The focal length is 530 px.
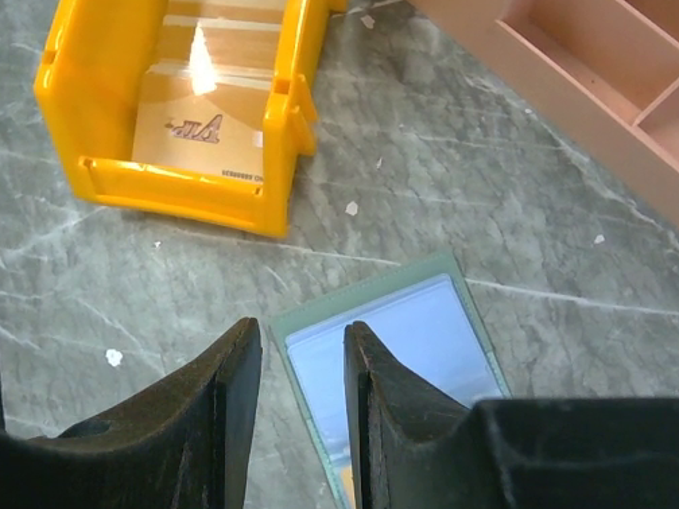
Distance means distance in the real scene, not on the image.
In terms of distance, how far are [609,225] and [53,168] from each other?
32.1 cm

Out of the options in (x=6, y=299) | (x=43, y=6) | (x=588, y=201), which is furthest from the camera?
(x=43, y=6)

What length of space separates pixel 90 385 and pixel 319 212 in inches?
6.45

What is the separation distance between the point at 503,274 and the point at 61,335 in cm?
25.2

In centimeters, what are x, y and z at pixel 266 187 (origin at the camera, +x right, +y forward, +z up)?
(-3.4, 24.7, 3.1)

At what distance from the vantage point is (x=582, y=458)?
0.032m

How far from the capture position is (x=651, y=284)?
275 millimetres

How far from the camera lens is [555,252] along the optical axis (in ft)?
0.926

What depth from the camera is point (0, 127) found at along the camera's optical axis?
326 millimetres

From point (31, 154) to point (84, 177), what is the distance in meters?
0.082

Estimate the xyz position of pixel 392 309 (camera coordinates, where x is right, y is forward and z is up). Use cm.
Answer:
(2.8, 28.0, -2.9)

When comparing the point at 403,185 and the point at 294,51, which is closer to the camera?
the point at 294,51

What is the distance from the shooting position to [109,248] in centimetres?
30.6

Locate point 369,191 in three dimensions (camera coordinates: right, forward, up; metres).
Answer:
(0.017, 0.297, 0.035)

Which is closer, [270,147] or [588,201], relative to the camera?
[270,147]

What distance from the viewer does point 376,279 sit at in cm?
28.7

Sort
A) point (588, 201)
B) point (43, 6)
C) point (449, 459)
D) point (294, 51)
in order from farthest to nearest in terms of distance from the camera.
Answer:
point (43, 6), point (588, 201), point (294, 51), point (449, 459)

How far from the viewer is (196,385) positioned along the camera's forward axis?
0.312 ft

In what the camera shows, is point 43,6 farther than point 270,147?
Yes

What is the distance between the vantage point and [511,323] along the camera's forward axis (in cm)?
27.9

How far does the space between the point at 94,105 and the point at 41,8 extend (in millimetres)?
129

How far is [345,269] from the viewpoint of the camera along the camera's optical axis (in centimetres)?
29.2

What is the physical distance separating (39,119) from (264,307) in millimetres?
188
